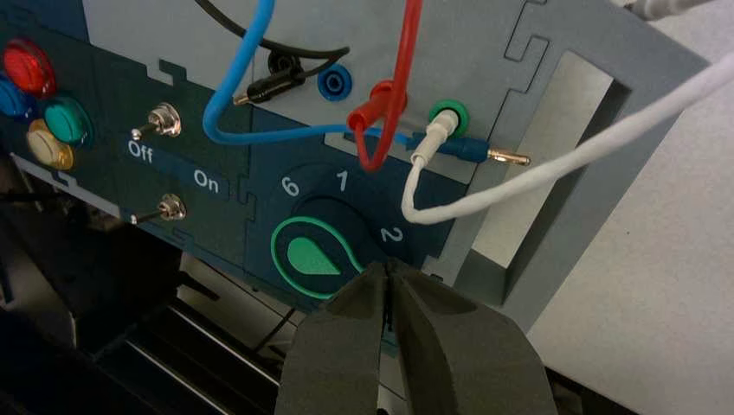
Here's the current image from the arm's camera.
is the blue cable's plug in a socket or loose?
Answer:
it's loose, with its metal tip showing.
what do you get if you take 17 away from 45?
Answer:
28
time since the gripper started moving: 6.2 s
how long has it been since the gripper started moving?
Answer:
it's been 6.2 s since the gripper started moving.
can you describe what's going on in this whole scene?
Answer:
a dark gripper is reaching toward a grey and dark blue control panel with a round green-and-black dial, two toggle switches and a cluster of coloured buttons. black, blue, red and white cables with plugs run across the panel's sockets. a pale surface shows on the right and darker clutter sits at the lower left.
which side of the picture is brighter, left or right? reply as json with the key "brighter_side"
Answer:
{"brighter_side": "right"}
Report the depth value at the knob at pixel (311, 258). Use centimeters. Number only.
Answer:
15.7
